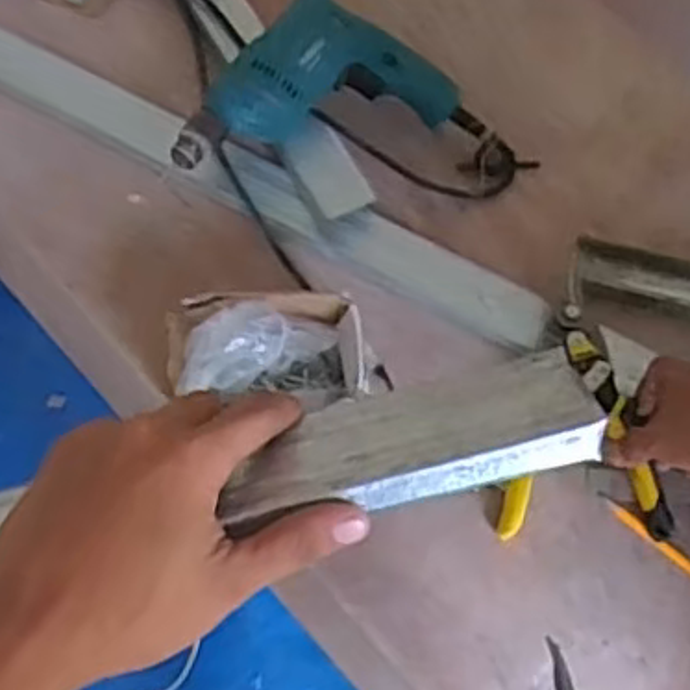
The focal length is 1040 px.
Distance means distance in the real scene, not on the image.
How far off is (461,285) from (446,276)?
1.5 cm

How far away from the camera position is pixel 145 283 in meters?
0.866

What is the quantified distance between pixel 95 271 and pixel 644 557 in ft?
1.672

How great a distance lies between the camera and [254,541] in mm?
399

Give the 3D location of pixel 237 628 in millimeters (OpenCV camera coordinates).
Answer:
(-145, 382, 1414)

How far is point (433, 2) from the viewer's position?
1.069 meters

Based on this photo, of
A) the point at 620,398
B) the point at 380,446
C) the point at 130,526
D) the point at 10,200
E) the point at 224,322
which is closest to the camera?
the point at 130,526

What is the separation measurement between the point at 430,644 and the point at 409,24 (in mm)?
612

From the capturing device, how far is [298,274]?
89.4 centimetres

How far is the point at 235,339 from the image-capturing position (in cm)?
76.2

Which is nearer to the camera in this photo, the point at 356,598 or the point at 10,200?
the point at 356,598

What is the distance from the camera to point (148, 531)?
0.377 meters

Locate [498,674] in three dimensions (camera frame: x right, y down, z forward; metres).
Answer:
(0.113, 0.241, 0.770)

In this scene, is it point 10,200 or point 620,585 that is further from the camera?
point 10,200

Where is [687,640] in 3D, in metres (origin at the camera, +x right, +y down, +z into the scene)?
(0.258, 0.223, 0.791)

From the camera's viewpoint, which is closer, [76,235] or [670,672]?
[670,672]

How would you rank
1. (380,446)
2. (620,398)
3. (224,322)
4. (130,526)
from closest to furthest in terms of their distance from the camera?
(130,526) → (380,446) → (224,322) → (620,398)

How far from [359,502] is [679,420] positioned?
0.418 meters

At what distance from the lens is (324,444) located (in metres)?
0.429

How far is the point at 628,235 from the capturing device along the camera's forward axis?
964mm

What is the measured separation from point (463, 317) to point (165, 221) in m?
0.272

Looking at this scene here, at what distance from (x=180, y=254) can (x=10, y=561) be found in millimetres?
537

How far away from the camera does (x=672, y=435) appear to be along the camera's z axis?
75.7cm
